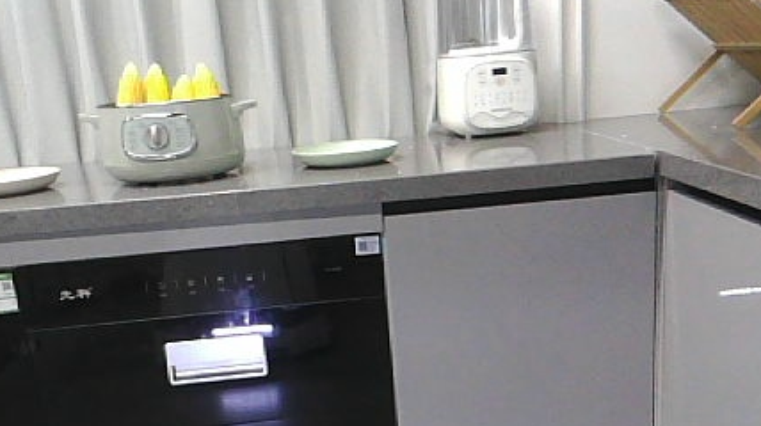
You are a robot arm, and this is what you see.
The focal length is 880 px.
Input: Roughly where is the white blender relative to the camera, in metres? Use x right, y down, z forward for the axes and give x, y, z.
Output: (0.163, -0.518, 1.811)
